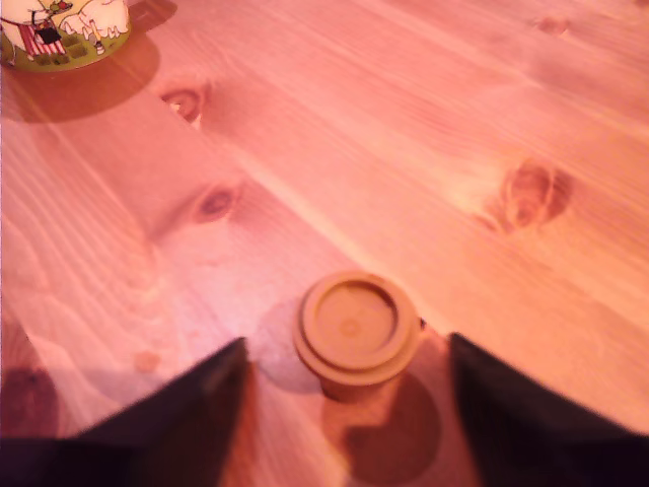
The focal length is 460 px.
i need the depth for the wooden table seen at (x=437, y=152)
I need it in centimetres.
18.5 centimetres.
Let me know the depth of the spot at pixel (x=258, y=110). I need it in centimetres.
20.4 centimetres.
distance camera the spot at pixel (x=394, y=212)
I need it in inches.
6.5 inches.
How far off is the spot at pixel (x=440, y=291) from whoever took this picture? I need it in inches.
5.7 inches.
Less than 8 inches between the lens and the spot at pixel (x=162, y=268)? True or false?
True.
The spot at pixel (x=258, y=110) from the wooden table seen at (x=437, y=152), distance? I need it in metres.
0.081 metres.
